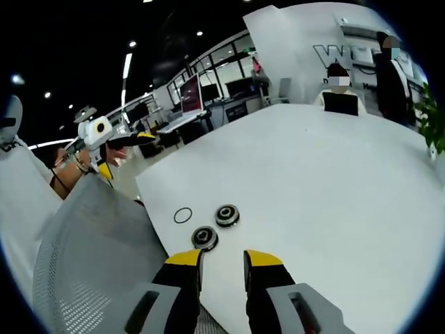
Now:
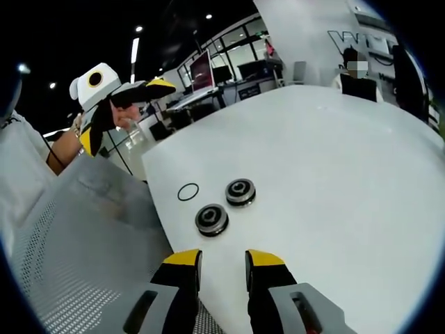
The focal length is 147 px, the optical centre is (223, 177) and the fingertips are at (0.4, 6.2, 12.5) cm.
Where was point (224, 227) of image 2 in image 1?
[215, 244]
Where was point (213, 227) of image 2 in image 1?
[206, 245]
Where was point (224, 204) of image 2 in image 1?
[214, 226]
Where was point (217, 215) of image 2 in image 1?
[209, 235]
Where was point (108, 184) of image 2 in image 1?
[109, 206]
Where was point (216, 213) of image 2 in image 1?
[208, 234]
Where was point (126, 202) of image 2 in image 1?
[126, 224]
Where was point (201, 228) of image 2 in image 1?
[196, 245]
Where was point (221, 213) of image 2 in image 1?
[212, 234]
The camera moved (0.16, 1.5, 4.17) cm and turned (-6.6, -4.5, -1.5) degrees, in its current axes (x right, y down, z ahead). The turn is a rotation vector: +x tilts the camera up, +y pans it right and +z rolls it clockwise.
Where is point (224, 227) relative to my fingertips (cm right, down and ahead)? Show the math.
In image 1: (215, 244)
Lens distortion: small
With the camera's turn undone = (215, 244) rotated by (6.6, 4.5, 1.5) degrees = (225, 224)
Disparity in y = 224 − 227 = -3 px, too small to triangulate
Depth ≈ 17.2 cm
Right of the camera ≈ 0.1 cm
Down from the camera ≈ 6.1 cm
Offset = (right, down, depth) − fingertips = (0.1, 6.1, 17.2) − (0.4, 6.2, 12.5) = (-0.3, -0.1, 4.7) cm
Between the fingers? no
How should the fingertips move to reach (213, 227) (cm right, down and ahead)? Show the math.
In image 1: (206, 245)
Lens distortion: small
With the camera's turn undone = (206, 245) rotated by (6.6, 4.5, 1.5) degrees = (217, 225)
Disparity in x = 217 − 213 = 4 px, too small to triangulate
Depth ≈ 16.6 cm
Right of the camera ≈ -1.2 cm
Down from the camera ≈ 5.9 cm
Offset = (right, down, depth) − fingertips = (-1.2, 5.9, 16.6) − (0.4, 6.2, 12.5) = (-1.6, -0.3, 4.1) cm
Between the fingers? no
